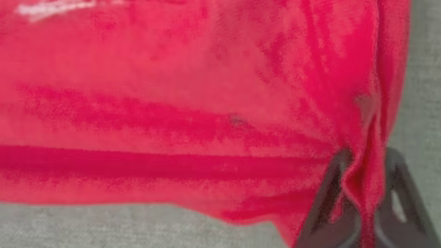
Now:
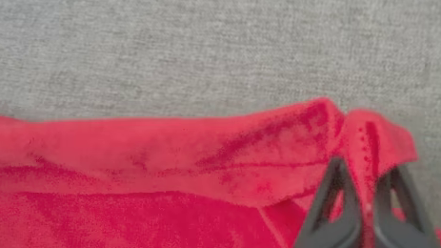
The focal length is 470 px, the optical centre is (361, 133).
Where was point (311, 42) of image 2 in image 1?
out of view
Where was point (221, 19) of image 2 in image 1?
out of view
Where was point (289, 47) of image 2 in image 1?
out of view
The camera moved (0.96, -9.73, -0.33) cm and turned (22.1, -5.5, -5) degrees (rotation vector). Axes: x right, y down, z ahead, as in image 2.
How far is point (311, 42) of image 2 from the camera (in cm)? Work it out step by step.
Match in image 1: out of view, so can't triangulate
Depth by eye ≈ 16.5 cm
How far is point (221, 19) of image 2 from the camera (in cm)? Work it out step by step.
Match in image 1: out of view, so can't triangulate
Depth by eye ≈ 17.4 cm
